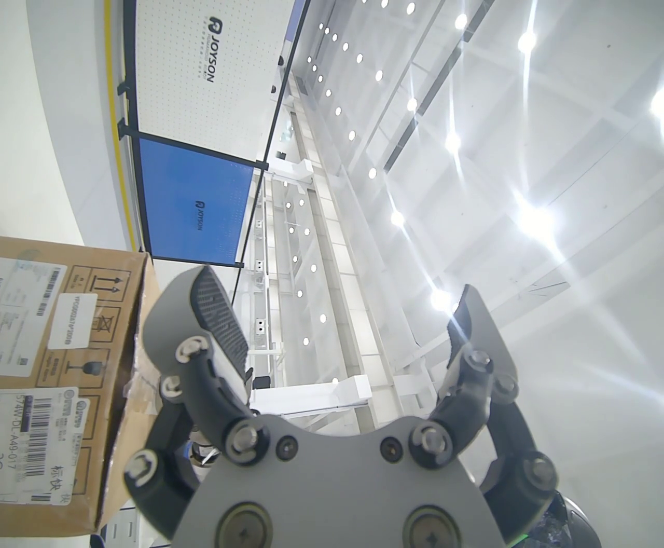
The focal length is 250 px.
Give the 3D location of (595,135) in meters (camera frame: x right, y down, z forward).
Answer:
(3.466, -1.871, 3.013)

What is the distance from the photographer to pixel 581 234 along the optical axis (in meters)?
3.222

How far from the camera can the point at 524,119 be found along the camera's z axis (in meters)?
3.734

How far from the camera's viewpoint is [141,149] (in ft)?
6.551

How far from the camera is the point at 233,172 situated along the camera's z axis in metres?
2.314

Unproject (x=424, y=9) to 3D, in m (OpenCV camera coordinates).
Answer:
(1.876, -5.855, 5.029)

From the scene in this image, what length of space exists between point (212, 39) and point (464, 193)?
4.367m

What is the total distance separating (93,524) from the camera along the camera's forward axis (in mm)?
148

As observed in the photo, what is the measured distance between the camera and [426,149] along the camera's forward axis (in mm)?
5286

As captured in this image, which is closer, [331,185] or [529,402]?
[529,402]

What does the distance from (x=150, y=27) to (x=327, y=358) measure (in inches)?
242.18

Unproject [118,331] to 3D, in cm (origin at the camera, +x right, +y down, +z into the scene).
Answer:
(-19.8, 5.2, 21.2)

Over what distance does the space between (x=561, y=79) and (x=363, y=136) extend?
441.9 centimetres

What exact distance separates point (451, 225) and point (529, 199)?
1.320 metres

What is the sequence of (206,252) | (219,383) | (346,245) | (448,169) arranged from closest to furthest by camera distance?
(219,383) < (206,252) < (448,169) < (346,245)

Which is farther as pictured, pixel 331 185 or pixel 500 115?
pixel 331 185

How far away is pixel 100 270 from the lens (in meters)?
0.226

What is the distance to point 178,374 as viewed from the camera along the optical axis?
7.4cm

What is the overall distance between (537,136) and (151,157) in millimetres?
5033

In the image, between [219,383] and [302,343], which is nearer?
[219,383]

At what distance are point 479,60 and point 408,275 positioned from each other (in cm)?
426.3

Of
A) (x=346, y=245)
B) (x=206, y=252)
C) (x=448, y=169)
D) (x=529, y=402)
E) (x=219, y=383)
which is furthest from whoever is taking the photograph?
(x=346, y=245)

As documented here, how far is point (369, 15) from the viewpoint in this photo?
257.60 inches
